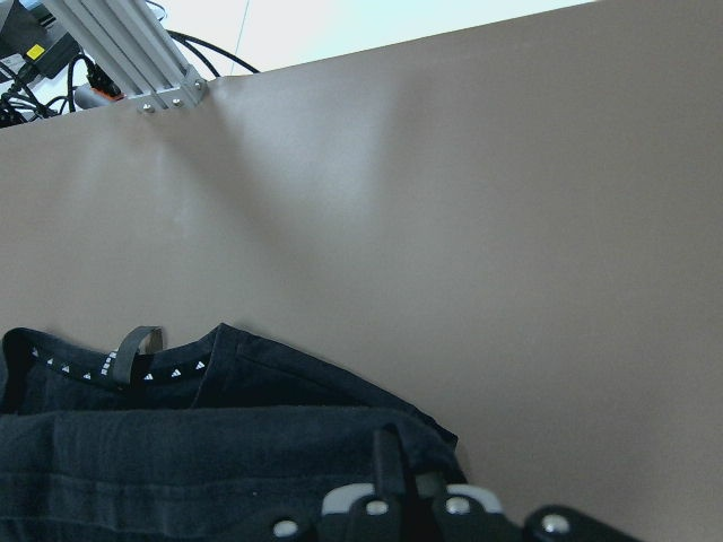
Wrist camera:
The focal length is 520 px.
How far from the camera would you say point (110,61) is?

about 17 inches

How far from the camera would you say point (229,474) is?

about 9 inches

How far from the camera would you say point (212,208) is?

about 17 inches

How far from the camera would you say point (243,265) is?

about 16 inches

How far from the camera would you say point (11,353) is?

about 16 inches

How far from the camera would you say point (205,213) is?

about 17 inches

